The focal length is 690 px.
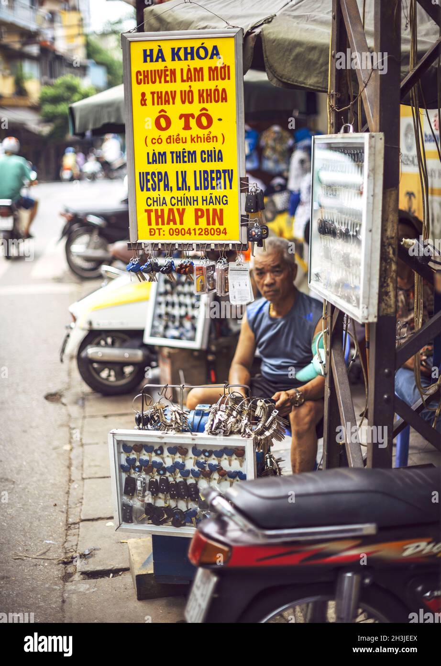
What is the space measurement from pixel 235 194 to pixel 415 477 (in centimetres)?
156

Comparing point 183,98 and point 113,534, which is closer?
point 183,98

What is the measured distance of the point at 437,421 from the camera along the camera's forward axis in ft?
11.3

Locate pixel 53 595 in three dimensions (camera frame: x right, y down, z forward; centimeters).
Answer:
(-83, 130, 341)

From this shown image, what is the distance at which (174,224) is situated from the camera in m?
3.28

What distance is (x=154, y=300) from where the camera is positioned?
225 inches

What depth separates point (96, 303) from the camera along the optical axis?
19.5ft

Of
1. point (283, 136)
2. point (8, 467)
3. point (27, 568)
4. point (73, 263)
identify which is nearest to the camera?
point (27, 568)

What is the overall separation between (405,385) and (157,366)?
2.72 meters

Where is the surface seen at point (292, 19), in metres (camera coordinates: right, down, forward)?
(0.38, -1.65, 3.62)

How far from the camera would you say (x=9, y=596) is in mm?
3393

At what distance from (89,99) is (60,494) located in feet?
13.0

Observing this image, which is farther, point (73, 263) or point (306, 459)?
point (73, 263)

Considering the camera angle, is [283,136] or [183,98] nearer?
[183,98]

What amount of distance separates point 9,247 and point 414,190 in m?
10.0

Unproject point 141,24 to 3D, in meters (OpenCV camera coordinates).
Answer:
(-0.40, -1.57, 3.51)

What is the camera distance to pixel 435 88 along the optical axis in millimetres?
3777

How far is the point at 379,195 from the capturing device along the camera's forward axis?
2400 mm

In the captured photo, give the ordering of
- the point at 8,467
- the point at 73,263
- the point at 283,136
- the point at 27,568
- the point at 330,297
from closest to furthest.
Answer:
the point at 330,297 < the point at 27,568 < the point at 8,467 < the point at 283,136 < the point at 73,263

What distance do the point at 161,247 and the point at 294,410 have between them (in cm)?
117

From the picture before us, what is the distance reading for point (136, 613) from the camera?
127 inches

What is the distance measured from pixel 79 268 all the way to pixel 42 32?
36.7 m

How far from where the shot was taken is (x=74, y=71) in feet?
174
